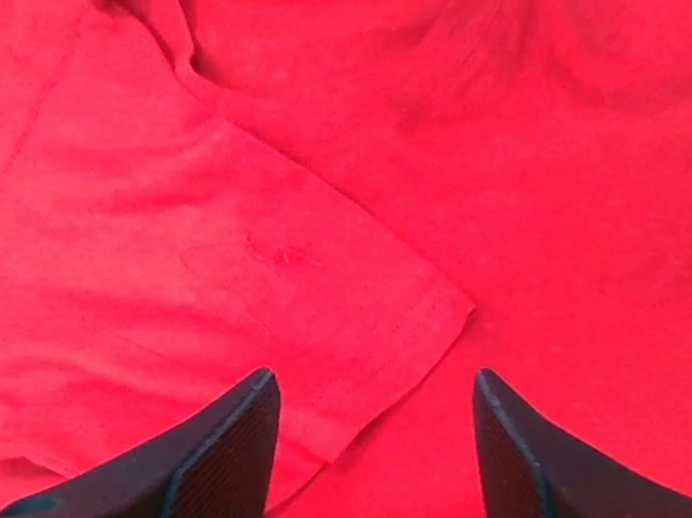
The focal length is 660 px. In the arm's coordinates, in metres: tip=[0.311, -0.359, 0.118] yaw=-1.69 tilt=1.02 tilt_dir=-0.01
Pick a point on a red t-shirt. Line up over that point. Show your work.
Red t-shirt: at (482, 144)
Spot straight below the gripper: (427, 388)
Error right in the picture ~ 0.022 m
Error up in the picture ~ 0.092 m
Picture right, in the arm's axes = (cos(yaw), sin(yaw)) = (cos(-1.69), sin(-1.69)) = (-0.119, -0.993)
Picture up, in the arm's axes = (-sin(yaw), cos(yaw)) = (0.993, -0.119)
Move = error right * picture right + error up * picture up = 0.022 * (-0.119, -0.993) + 0.092 * (0.993, -0.119) = (0.089, -0.033) m
Goal = tip + move = (0.311, -0.359) + (0.089, -0.033) = (0.400, -0.392) m
Length of the move = sqrt(0.089**2 + (-0.033)**2) = 0.095 m
Lined up before the move (within 0.02 m)? 0.095 >= 0.02, so no
